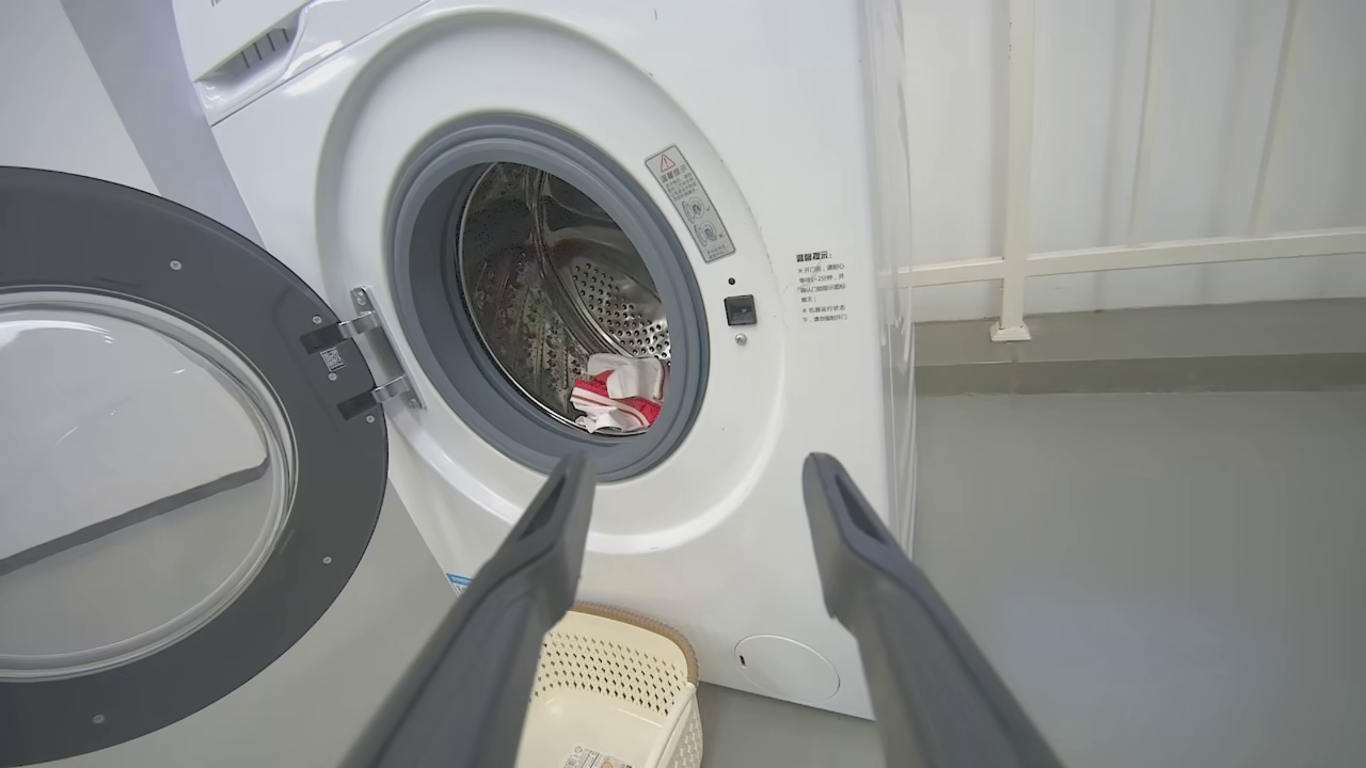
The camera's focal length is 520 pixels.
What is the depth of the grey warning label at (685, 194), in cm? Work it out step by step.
Actual size ~ 7.7 cm
Edges: (660, 152), (723, 256)
Size in the image = sqrt((723 - 660)**2 + (256 - 152)**2) = 122 px
Depth = focal length * actual size / size in the image = 520 * 7.7 / 122 = 32.8 cm
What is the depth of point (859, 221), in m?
0.29
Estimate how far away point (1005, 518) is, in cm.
69.7
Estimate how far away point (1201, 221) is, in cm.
81.2
